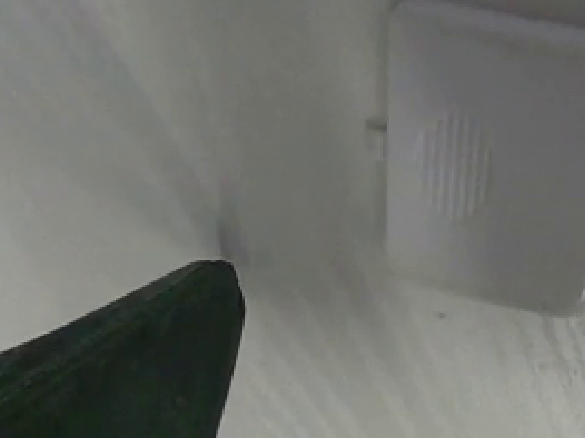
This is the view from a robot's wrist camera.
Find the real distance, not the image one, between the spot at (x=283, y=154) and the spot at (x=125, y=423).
0.045 metres.
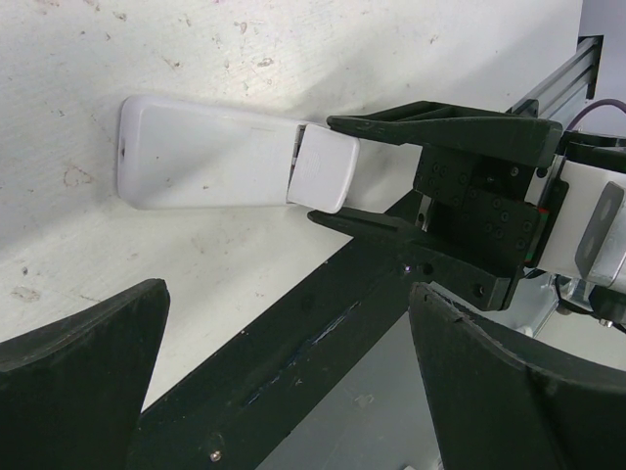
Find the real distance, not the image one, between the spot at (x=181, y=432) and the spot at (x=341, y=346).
0.159 metres.
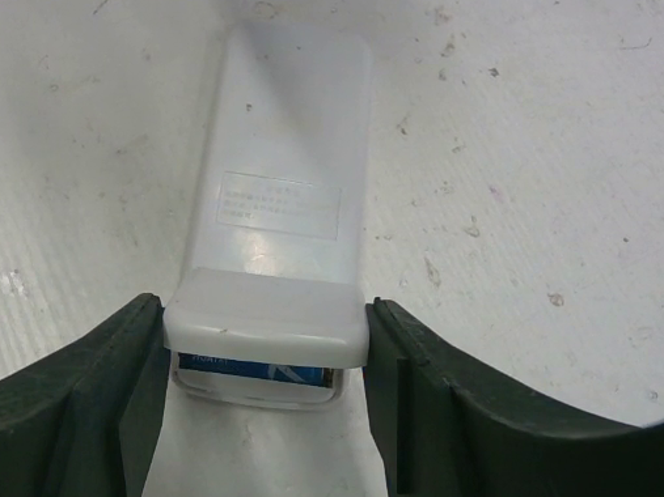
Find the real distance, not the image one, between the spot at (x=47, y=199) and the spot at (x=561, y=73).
0.205 metres.
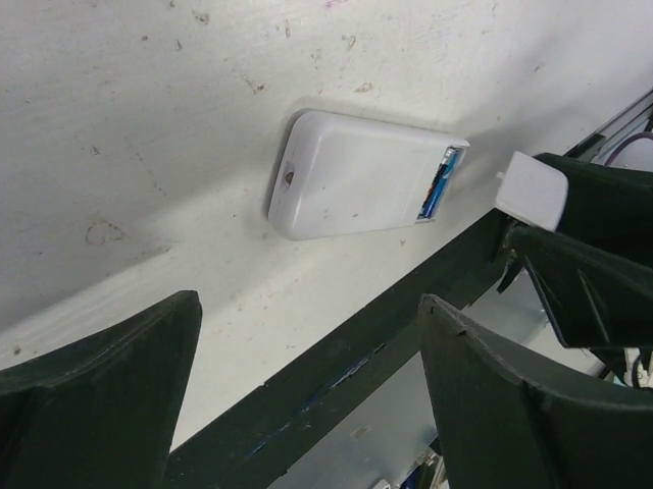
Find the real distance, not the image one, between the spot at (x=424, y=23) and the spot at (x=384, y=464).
0.554 metres.
